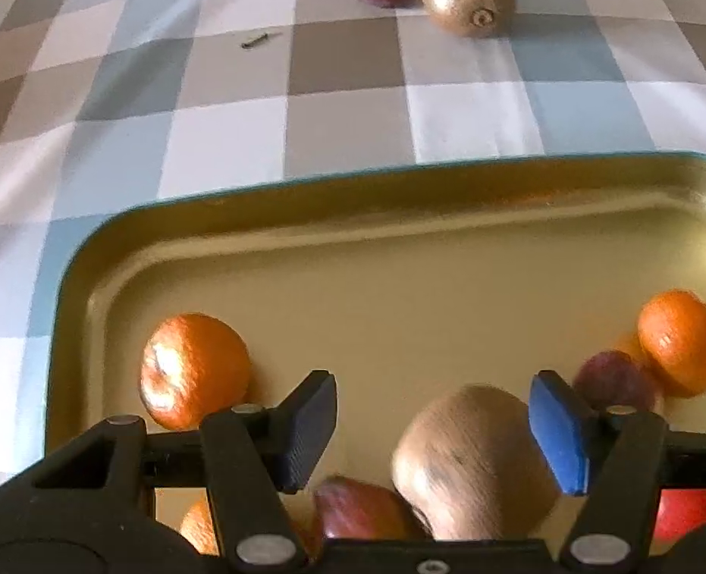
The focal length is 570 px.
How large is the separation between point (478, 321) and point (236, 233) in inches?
4.27

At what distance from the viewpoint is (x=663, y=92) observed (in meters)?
0.278

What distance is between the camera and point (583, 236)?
0.237m

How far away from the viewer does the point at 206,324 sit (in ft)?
0.655

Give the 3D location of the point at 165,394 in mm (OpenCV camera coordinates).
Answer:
(-66, 38, 190)

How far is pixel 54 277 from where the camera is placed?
25.2 cm

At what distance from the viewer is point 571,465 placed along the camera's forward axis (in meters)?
0.101

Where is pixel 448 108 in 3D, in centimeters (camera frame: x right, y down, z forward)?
(4.8, -9.2, 28.0)

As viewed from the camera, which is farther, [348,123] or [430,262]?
[348,123]

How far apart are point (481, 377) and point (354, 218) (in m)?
0.085

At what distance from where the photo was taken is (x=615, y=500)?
0.068 m

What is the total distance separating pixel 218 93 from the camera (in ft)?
0.972

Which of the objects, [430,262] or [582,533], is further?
[430,262]

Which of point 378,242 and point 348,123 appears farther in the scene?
point 348,123

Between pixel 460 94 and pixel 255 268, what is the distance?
0.142 meters

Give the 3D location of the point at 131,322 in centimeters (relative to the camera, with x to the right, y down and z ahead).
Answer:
(-9.7, 1.6, 23.3)

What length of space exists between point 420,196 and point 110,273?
0.140 m

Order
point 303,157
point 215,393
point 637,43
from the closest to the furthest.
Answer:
point 215,393
point 303,157
point 637,43

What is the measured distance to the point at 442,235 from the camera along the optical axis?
0.793 ft

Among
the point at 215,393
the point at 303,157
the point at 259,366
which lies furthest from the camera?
the point at 303,157

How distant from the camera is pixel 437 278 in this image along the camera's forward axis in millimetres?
234

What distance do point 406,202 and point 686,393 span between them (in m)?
0.137

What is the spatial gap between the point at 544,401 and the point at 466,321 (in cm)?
10.2
